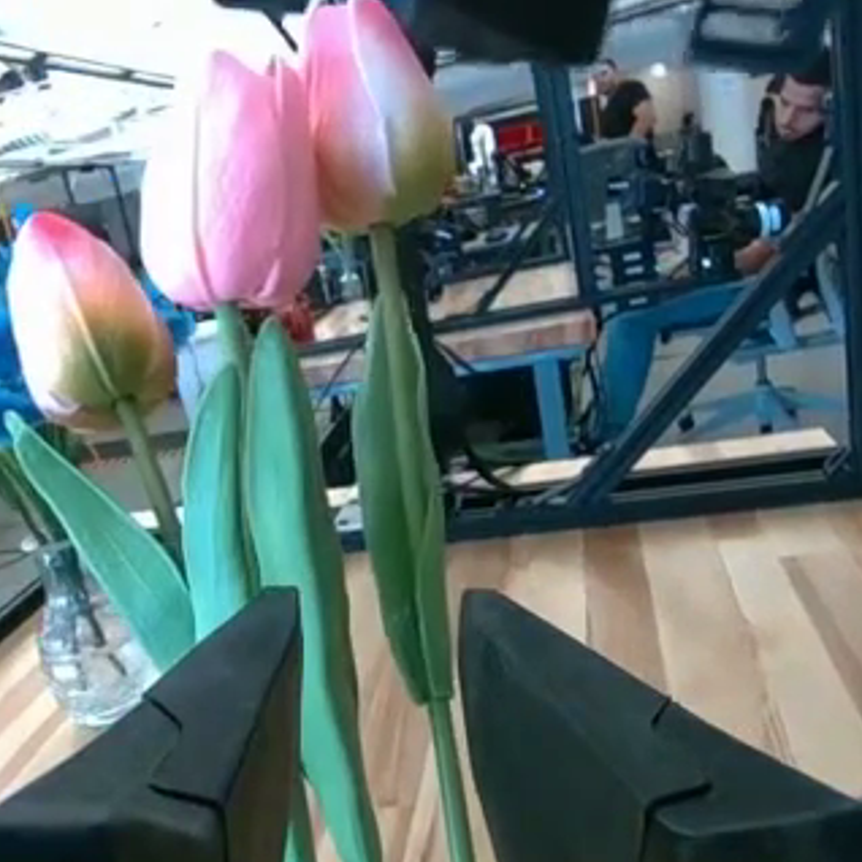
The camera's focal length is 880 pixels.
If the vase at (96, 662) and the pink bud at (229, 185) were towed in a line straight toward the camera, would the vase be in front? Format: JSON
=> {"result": "no"}
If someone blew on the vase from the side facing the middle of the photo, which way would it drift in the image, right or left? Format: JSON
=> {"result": "left"}
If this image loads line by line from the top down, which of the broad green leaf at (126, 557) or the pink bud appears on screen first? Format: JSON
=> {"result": "the pink bud"}
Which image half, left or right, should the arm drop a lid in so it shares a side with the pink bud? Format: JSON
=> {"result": "left"}
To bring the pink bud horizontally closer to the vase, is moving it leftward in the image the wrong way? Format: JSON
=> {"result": "no"}
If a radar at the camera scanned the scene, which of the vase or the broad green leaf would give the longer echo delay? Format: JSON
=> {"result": "the vase"}
